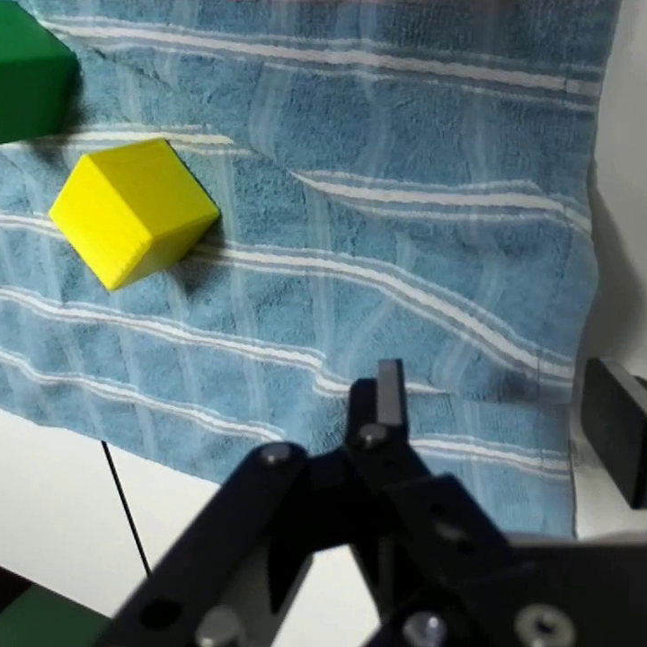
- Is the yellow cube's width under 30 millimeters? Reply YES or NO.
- NO
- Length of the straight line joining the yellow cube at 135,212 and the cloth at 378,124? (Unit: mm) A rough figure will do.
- 118 millimeters
